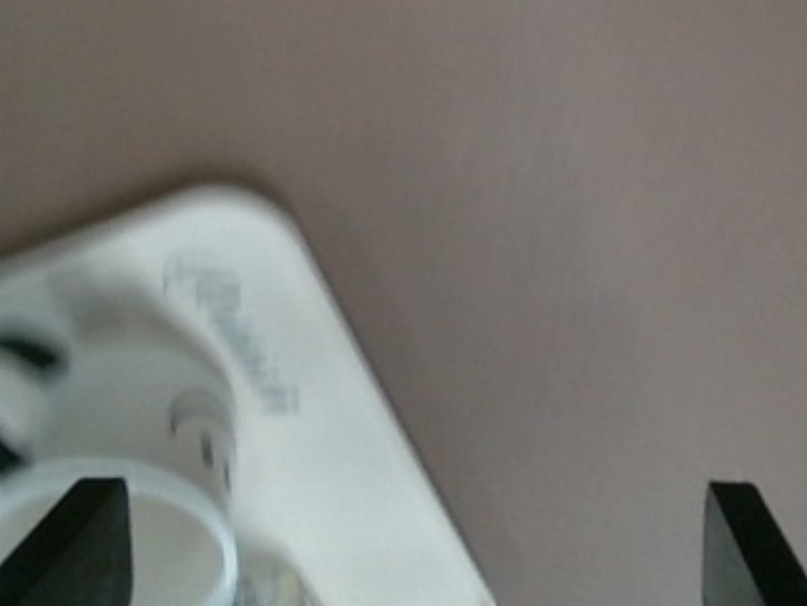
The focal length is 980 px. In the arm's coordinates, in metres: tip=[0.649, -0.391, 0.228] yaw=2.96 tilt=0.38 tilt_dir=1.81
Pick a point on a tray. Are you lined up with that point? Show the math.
Tray: at (358, 421)
Spot straight below the gripper: (349, 76)
Gap right in the picture ≈ -0.008 m
Gap up in the picture ≈ -0.164 m
Picture right, in the arm's axes = (cos(yaw), sin(yaw)) = (cos(2.96), sin(2.96)) = (-0.984, 0.181)
Picture up, in the arm's axes = (-sin(yaw), cos(yaw)) = (-0.181, -0.984)
Move = gap right * picture right + gap up * picture up = -0.008 * (-0.984, 0.181) + (-0.164) * (-0.181, -0.984) = (0.038, 0.160) m
Target = tip + move = (0.649, -0.391) + (0.038, 0.160) = (0.687, -0.231) m
Distance to move = sqrt(0.038^2 + 0.160^2) = 0.164 m
Lined up (within 0.02 m)? 0.164 >= 0.02, so no
